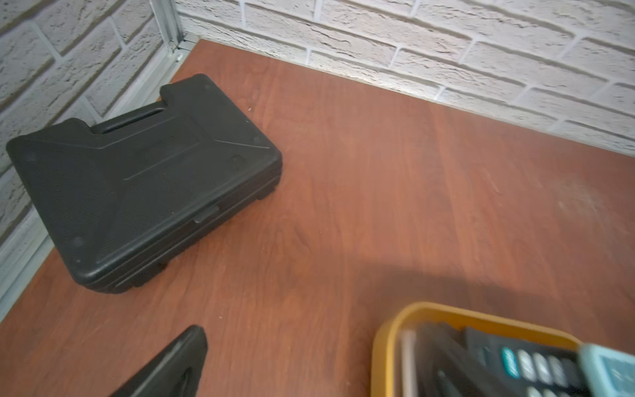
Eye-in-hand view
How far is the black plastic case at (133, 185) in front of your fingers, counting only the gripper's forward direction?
15.9 centimetres
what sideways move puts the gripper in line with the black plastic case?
19.2 centimetres to the left
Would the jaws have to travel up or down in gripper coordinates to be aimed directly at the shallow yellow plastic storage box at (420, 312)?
down
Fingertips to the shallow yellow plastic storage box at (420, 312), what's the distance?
17.6 centimetres
